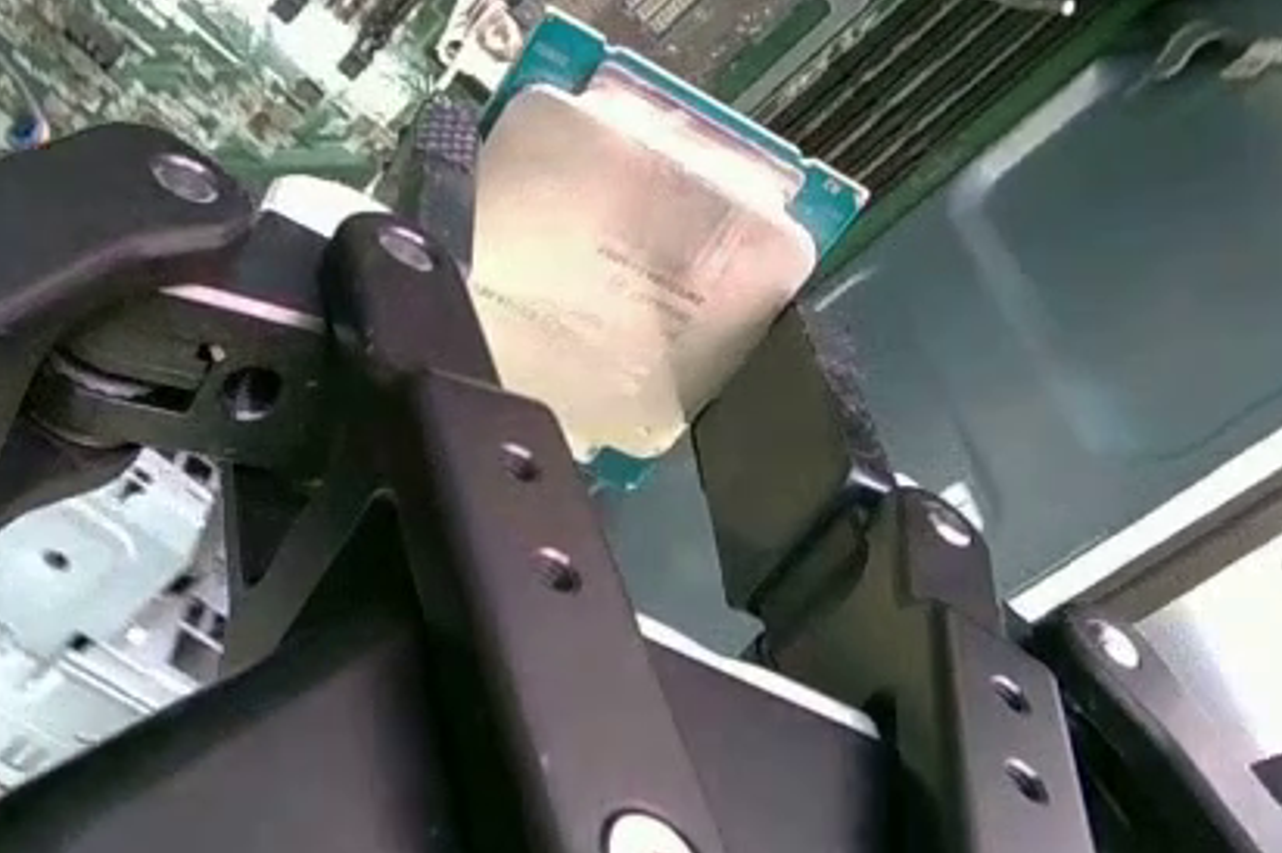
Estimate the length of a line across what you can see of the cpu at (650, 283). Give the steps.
Real size ≈ 4.1 cm
Opposite edges: (473, 177), (753, 345)
Apparent size = sqrt((753 - 473)^2 + (345 - 177)^2) = 327 px
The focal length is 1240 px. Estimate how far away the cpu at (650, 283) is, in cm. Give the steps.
Depth = focal length * real size / apparent size = 1240 * 4.1 / 327 = 15.5 cm
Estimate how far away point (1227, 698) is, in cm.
35.8
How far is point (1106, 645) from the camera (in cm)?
11.0
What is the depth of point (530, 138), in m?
0.141
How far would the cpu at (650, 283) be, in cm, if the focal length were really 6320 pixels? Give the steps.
Depth = focal length * real size / apparent size = 6320 * 4.1 / 327 = 79.2 cm
